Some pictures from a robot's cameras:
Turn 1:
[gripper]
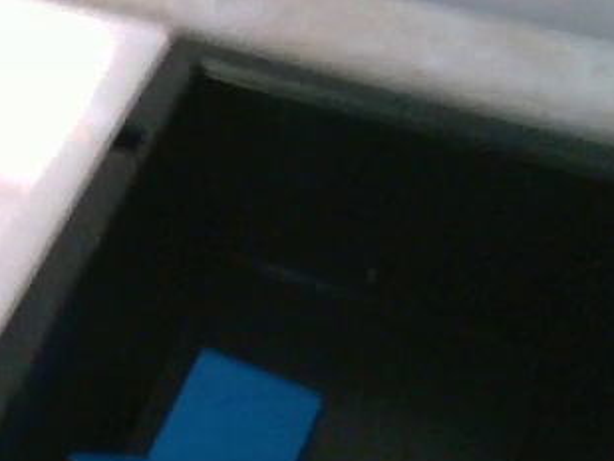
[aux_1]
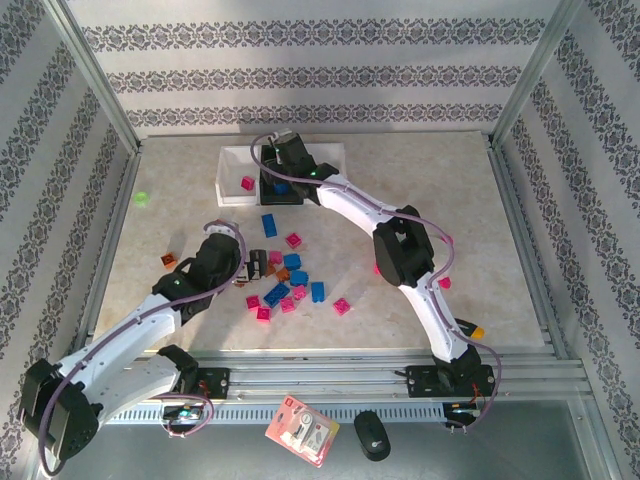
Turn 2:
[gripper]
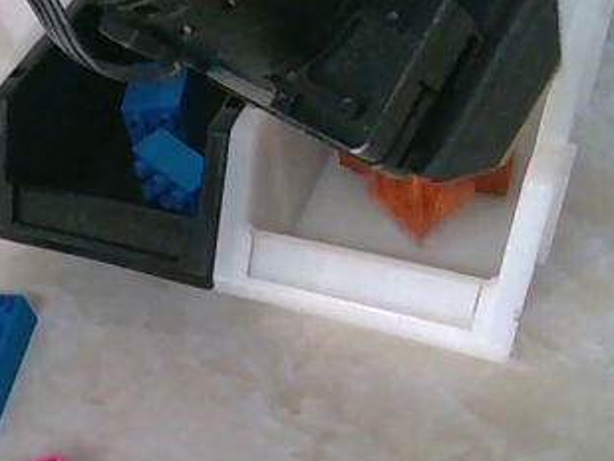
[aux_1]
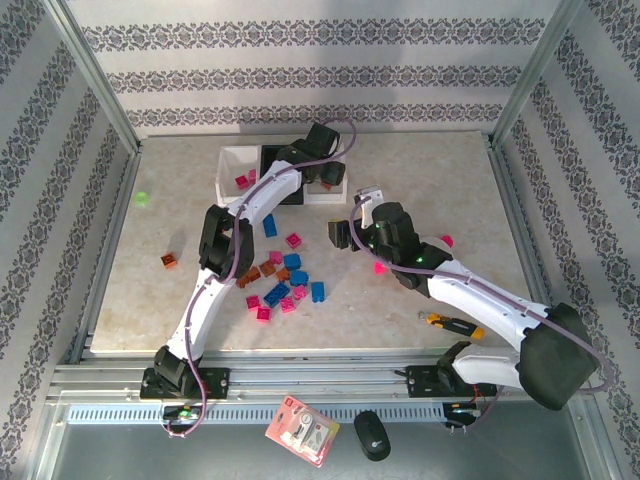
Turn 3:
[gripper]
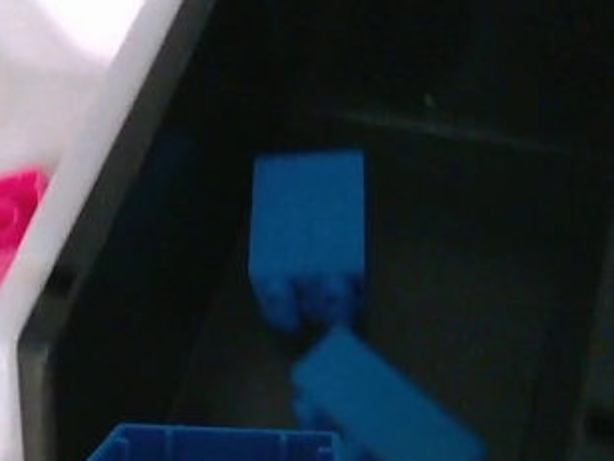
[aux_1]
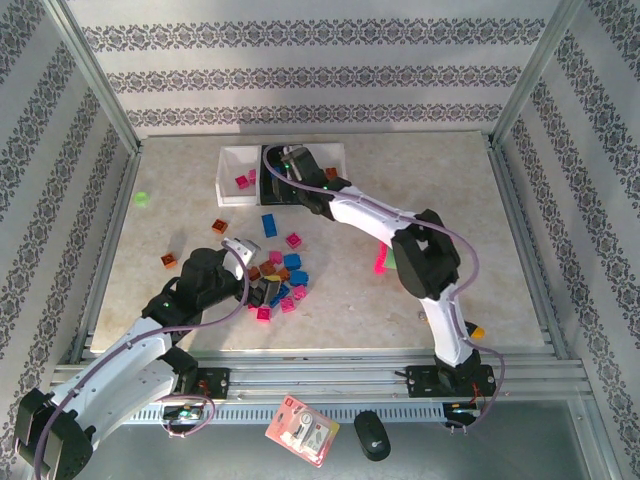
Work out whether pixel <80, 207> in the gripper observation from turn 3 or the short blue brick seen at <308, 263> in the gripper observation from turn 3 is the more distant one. short blue brick seen at <308, 263> in the gripper observation from turn 3
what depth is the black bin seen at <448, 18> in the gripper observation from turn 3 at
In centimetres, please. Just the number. 22.9
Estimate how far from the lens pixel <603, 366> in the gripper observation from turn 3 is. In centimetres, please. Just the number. 14.8
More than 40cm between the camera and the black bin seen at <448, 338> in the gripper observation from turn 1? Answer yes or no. no
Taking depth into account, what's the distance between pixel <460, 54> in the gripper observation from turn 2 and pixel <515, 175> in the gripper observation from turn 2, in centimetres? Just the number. 17.7
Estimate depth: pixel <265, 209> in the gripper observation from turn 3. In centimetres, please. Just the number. 22.4
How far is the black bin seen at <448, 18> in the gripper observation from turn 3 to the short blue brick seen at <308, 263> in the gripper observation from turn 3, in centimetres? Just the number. 7.7
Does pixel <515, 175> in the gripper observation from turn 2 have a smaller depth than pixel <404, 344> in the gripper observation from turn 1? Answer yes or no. no
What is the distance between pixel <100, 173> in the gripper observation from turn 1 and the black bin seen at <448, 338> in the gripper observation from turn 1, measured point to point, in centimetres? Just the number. 11.4
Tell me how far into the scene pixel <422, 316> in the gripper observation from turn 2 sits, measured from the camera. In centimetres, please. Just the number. 30.3
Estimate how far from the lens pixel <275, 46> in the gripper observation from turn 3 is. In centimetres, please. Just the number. 24.4
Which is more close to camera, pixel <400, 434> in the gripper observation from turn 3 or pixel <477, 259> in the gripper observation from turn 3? pixel <400, 434> in the gripper observation from turn 3
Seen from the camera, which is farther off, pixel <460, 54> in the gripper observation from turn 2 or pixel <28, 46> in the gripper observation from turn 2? pixel <28, 46> in the gripper observation from turn 2
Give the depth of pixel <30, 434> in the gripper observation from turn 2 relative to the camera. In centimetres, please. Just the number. 32.0
